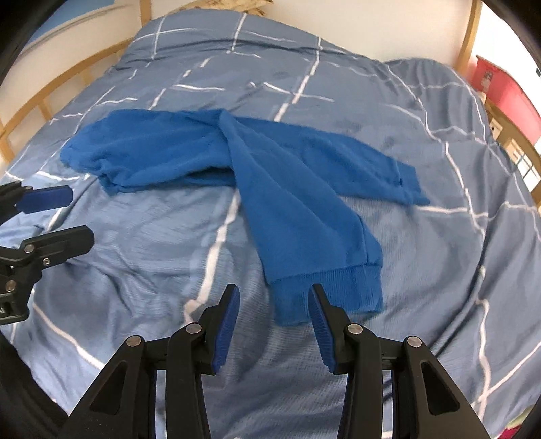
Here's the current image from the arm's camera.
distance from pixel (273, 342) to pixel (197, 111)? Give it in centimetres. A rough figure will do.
34

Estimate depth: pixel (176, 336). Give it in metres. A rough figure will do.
0.07

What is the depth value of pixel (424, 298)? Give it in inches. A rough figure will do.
6

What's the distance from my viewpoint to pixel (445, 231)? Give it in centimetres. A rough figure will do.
19

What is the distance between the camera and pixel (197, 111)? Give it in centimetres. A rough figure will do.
29

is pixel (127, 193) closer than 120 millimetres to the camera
no

